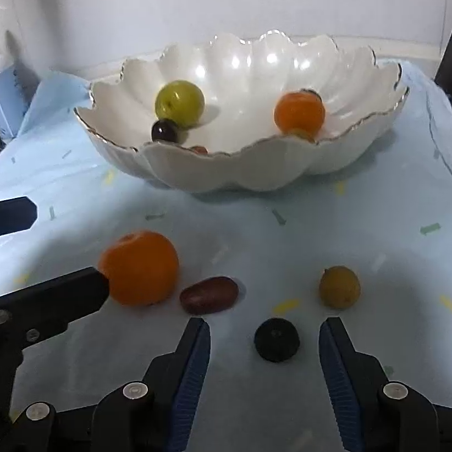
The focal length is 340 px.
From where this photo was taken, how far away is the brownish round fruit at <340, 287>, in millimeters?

About 169 mm

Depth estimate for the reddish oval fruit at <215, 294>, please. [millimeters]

About 176 mm

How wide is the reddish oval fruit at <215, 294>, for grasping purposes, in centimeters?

About 1.8 cm

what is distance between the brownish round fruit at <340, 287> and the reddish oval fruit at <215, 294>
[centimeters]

About 6.5 cm

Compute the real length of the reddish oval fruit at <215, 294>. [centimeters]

About 3.2 cm

